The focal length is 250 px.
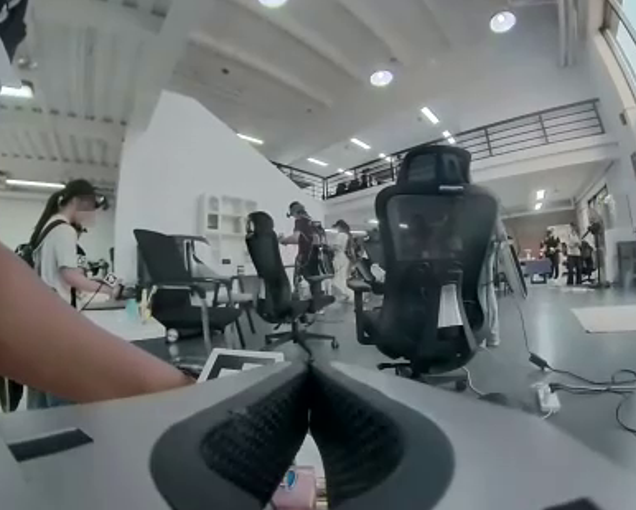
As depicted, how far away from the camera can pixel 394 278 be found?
3.464ft

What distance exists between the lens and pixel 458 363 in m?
1.006

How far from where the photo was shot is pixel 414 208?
94.9 centimetres

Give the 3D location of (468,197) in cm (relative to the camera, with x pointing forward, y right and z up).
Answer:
(88.3, 59.3, 21.8)

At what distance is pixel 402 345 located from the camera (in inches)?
41.37

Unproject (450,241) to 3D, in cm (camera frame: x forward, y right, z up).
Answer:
(94.3, 53.4, 4.8)

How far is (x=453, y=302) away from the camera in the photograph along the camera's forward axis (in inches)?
37.59

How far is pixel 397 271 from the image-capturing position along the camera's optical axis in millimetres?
1041

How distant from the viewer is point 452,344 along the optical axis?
0.970 meters

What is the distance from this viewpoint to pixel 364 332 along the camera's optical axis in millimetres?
1321

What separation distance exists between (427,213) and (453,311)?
1.350 feet

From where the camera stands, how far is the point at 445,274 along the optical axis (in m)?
0.968

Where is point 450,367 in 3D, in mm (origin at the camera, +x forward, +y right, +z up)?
(1012, 594, -507)
